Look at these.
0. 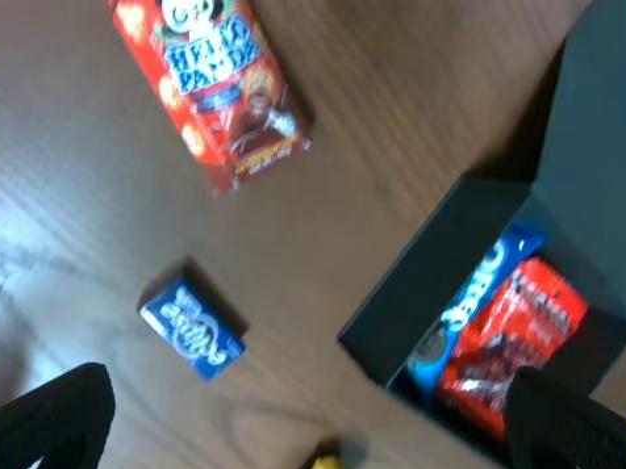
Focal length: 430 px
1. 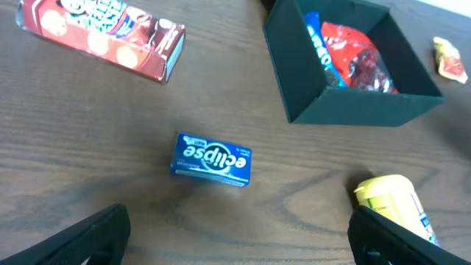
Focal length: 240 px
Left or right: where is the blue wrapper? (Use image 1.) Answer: Right
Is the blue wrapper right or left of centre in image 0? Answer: Left
